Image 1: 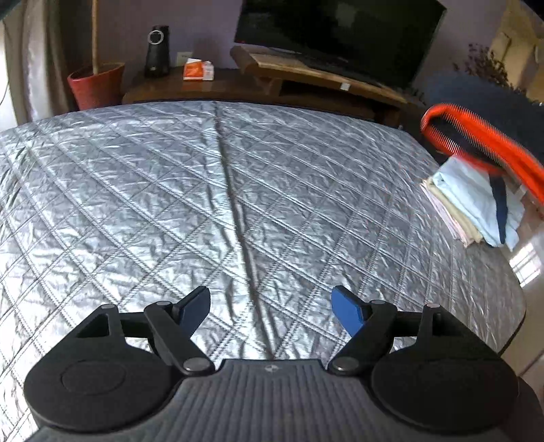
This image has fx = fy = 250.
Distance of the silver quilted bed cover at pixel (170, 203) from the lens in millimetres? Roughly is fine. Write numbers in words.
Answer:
three hundred four millimetres
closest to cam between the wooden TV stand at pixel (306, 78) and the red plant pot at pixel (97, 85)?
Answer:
the red plant pot
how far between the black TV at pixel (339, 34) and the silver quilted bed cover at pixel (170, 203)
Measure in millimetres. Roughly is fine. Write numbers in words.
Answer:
one thousand one hundred sixty-six millimetres
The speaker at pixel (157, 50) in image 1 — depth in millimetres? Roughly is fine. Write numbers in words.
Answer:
eight hundred two millimetres
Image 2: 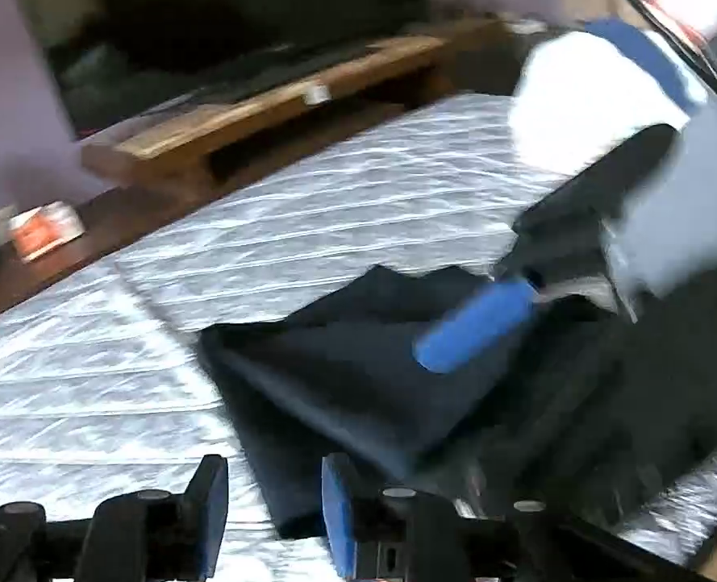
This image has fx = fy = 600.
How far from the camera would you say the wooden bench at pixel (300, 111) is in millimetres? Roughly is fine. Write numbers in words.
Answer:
one thousand two hundred sixty-eight millimetres
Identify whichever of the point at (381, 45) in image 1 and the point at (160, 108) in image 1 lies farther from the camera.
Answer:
the point at (381, 45) in image 1
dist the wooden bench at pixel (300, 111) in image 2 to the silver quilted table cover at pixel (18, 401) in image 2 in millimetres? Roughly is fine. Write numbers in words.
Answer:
nine hundred sixty-eight millimetres
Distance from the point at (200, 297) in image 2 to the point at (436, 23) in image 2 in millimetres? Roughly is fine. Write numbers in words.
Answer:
one thousand three hundred eighty-five millimetres
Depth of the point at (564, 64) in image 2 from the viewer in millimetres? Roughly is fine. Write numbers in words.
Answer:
five hundred forty-two millimetres
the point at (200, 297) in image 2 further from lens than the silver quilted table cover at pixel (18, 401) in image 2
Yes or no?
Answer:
yes
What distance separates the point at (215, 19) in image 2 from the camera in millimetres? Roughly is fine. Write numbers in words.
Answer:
one thousand two hundred thirty-nine millimetres
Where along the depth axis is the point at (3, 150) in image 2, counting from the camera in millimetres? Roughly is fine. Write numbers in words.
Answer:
one thousand two hundred forty-seven millimetres
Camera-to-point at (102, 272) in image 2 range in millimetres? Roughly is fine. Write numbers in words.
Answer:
six hundred twenty-four millimetres
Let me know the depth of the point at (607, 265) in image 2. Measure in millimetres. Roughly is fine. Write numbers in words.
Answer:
two hundred four millimetres
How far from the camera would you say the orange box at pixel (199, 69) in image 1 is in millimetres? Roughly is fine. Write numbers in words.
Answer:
eight hundred ninety-eight millimetres
